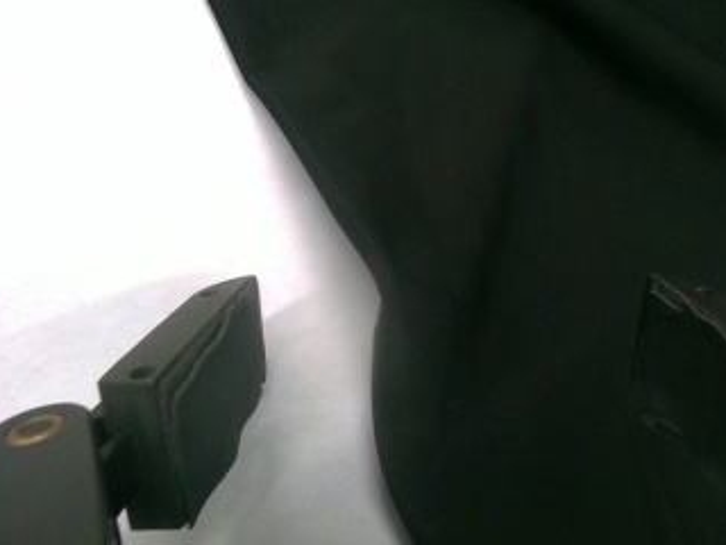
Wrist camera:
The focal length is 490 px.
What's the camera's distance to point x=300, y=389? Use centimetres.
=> 11.4 cm.
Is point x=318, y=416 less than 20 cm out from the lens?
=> Yes.
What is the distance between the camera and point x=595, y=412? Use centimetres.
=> 11.8 cm.
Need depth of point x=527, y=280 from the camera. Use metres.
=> 0.128 m.
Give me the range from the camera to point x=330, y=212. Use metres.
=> 0.128 m.
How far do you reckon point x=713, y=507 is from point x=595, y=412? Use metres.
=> 0.037 m.
